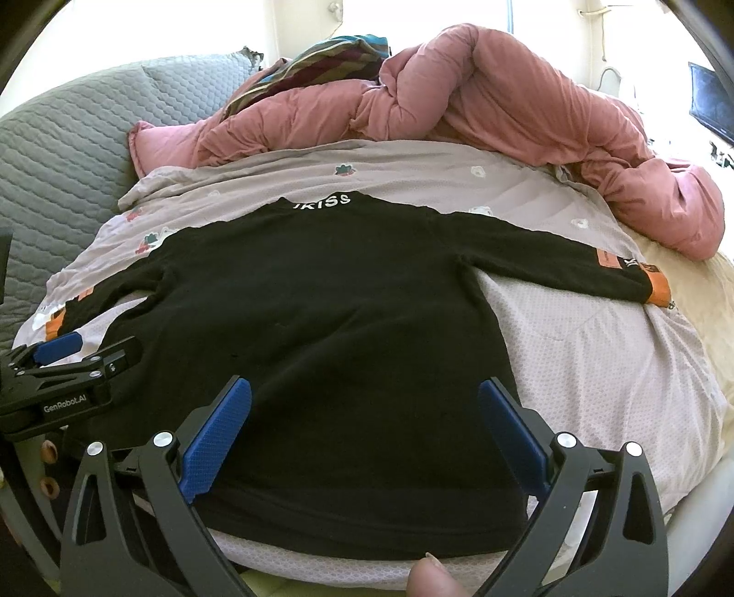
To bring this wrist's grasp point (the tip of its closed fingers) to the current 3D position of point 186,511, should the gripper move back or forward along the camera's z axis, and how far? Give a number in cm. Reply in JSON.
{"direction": "back", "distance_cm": 9.0}

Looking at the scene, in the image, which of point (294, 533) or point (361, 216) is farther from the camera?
point (361, 216)

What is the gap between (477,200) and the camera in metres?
0.44

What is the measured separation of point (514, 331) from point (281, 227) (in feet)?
1.11

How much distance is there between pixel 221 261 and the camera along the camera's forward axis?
13.70 inches

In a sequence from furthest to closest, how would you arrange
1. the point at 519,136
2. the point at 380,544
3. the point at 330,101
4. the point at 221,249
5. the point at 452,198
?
1. the point at 330,101
2. the point at 519,136
3. the point at 452,198
4. the point at 221,249
5. the point at 380,544

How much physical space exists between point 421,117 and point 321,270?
1.609ft

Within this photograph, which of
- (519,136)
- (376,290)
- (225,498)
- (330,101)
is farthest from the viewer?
(330,101)

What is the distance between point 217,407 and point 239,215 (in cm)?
45.6

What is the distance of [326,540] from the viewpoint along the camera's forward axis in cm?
12.3

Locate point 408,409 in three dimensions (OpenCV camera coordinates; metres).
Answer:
(0.031, 0.075, 0.186)

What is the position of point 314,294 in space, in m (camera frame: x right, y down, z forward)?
(-0.050, -0.008, 0.281)

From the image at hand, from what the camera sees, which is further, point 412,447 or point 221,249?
point 221,249

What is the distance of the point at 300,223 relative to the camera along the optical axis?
0.40 m

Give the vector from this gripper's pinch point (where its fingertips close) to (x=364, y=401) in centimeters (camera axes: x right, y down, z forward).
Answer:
(-0.1, 3.4, 6.4)

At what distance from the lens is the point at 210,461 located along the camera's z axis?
71 mm

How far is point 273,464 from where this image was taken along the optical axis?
0.16 m

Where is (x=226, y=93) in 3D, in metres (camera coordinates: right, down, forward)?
(-0.746, -1.126, 1.071)

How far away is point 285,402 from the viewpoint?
193mm

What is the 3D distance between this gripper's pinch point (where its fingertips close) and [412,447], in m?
0.08

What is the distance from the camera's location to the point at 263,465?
6.31 inches

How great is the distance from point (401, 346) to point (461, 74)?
64.3cm

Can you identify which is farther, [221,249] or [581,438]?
[221,249]

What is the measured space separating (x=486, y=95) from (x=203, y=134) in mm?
820

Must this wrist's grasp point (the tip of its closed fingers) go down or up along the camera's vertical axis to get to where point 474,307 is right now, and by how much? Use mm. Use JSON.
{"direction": "up", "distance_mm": 31}

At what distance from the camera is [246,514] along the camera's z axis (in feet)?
0.44

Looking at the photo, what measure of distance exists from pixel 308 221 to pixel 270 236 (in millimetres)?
62
